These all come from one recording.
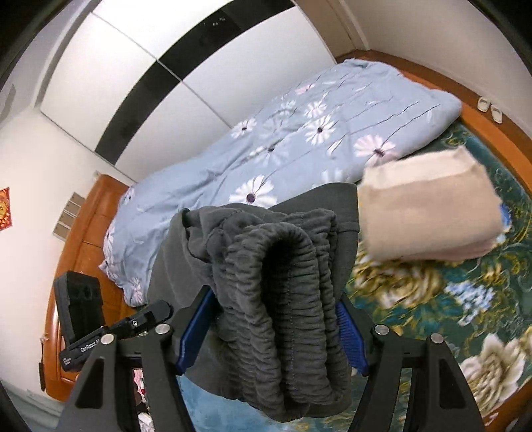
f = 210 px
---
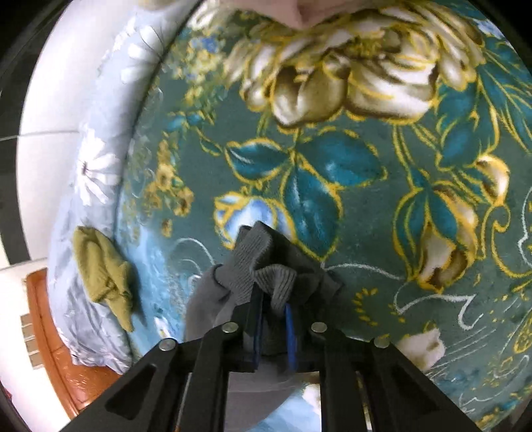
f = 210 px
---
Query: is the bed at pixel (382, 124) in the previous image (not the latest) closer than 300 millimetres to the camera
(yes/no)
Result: no
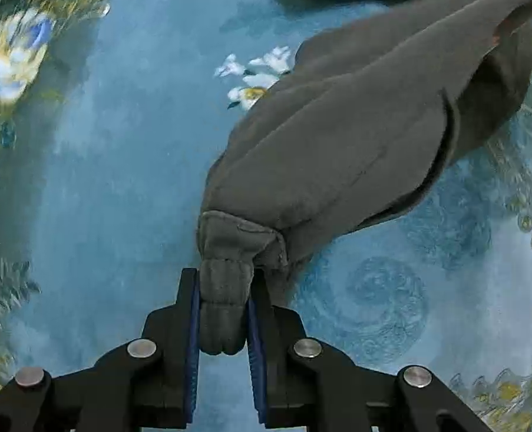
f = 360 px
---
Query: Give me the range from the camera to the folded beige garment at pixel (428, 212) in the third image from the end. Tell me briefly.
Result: 296 millimetres from the camera.
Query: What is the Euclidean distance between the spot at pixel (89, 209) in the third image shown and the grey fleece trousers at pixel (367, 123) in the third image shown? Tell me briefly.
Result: Straight line: 340 millimetres.
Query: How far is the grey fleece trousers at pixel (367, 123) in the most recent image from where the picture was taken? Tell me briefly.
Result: 115 millimetres or so.
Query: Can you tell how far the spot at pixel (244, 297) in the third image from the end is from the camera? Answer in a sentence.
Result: It's 98 millimetres away.
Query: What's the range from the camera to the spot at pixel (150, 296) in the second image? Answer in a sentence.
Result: It's roughly 352 millimetres from the lens.
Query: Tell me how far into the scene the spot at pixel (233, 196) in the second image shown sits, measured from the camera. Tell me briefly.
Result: Estimated at 186 millimetres.
